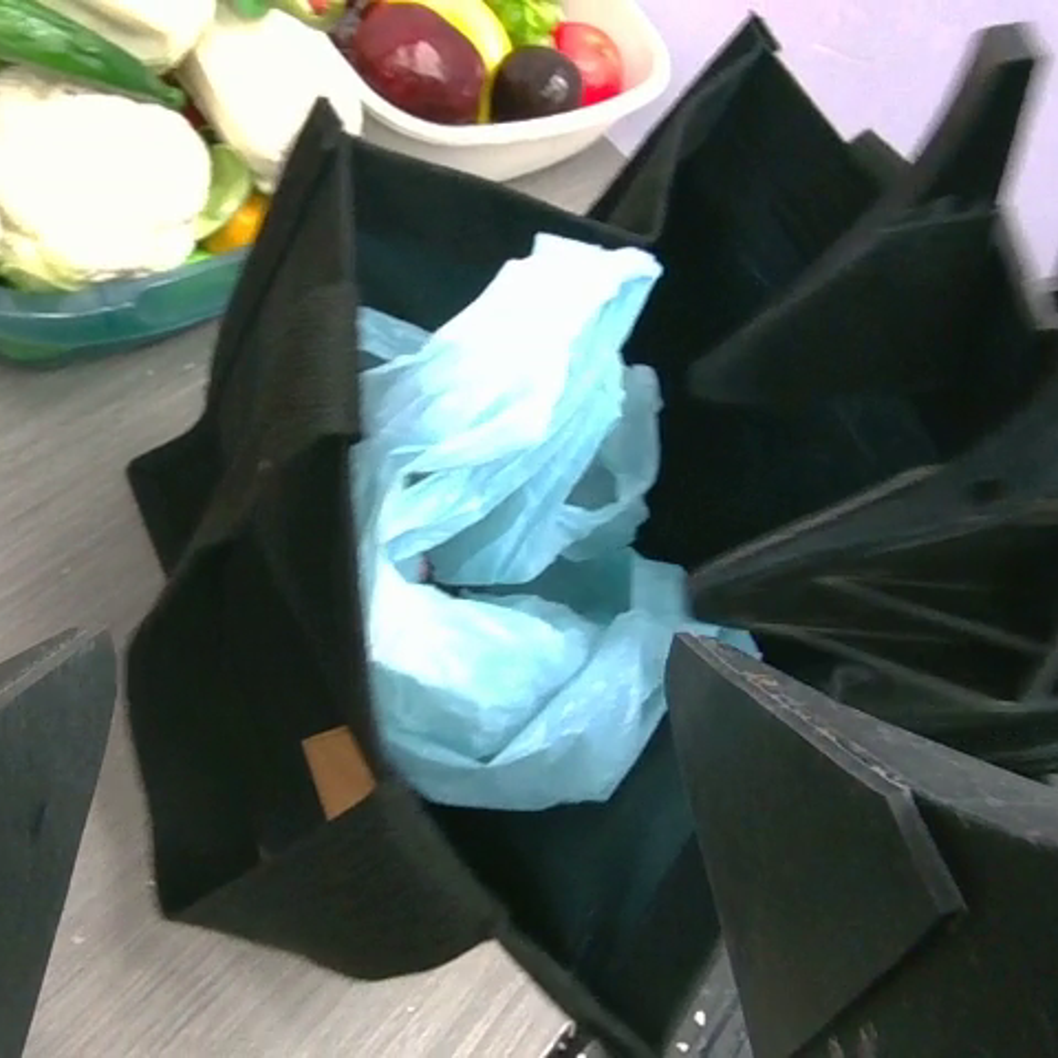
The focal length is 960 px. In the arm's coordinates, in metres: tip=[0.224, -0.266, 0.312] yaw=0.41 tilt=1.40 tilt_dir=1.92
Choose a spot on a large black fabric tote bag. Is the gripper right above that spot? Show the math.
Large black fabric tote bag: at (369, 880)
Spot straight below the gripper: (165, 914)
Gap right in the image ≈ 0.020 m
Gap up in the image ≈ -0.022 m (measured parallel to the ground, though from here the point appears above the landing spot)
Image right, in the arm's axes = (cos(yaw), sin(yaw)) = (cos(0.41), sin(0.41)) = (0.917, 0.399)
Image up, in the arm's axes = (-sin(yaw), cos(yaw)) = (-0.399, 0.917)
Move = gap right × image right + gap up × image up = 0.020 × (0.917, 0.399) + (-0.022) × (-0.399, 0.917) = (0.027, -0.012) m
New position = tip + move = (0.224, -0.266) + (0.027, -0.012) = (0.251, -0.278) m
Distance to move = √(0.027² + (-0.012)²) = 0.030 m
Lined up (within 0.02 m)? 0.030 ≥ 0.02, so no
